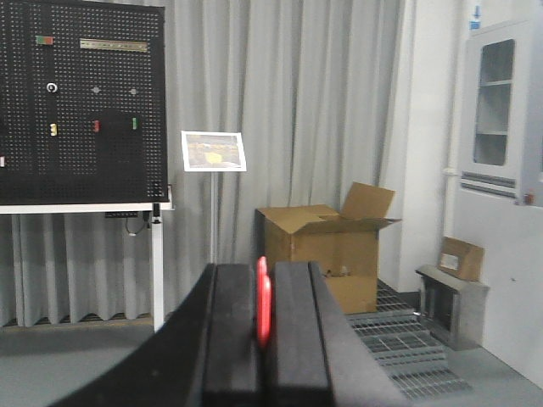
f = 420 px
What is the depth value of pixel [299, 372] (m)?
Around 0.07 m
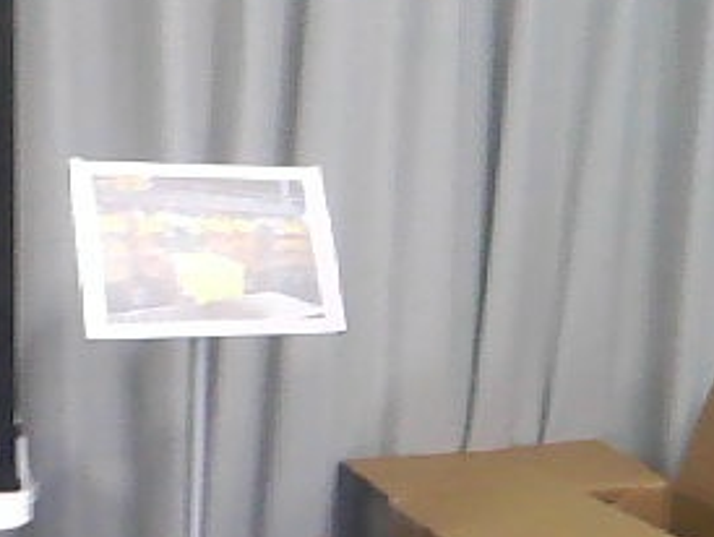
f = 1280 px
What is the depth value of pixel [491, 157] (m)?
Around 2.15 m
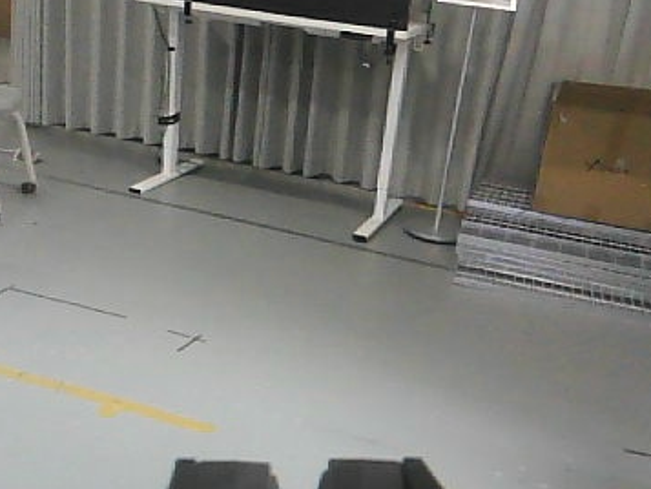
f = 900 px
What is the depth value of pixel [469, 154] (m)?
Around 4.11 m
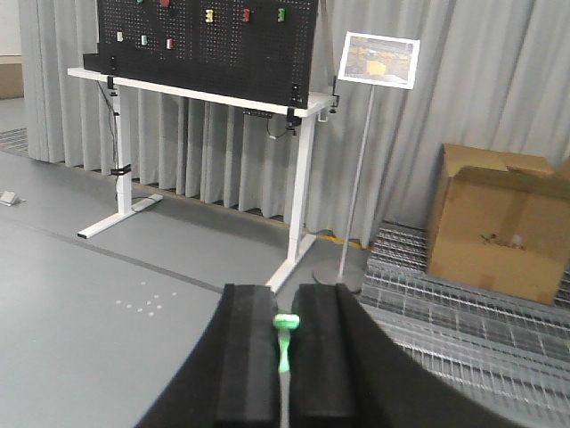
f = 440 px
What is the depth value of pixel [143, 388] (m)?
Around 1.42 m
